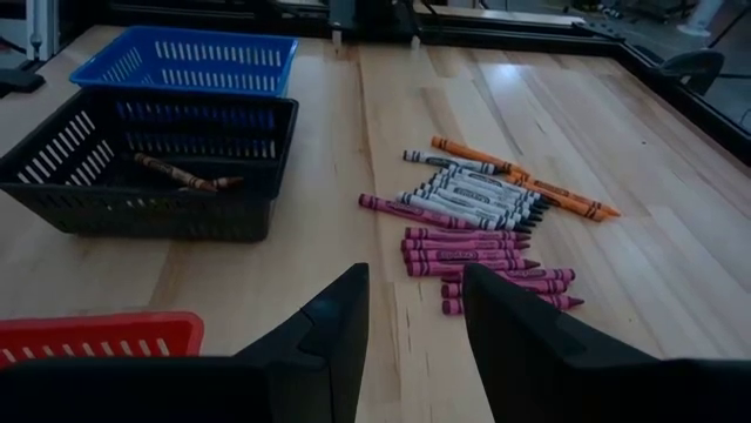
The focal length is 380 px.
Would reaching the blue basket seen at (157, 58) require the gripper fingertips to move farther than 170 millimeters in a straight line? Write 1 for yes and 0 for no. 1
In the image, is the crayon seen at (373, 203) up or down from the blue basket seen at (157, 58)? down
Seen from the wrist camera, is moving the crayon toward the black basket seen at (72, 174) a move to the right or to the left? left
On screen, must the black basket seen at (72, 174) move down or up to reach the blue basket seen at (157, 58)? up
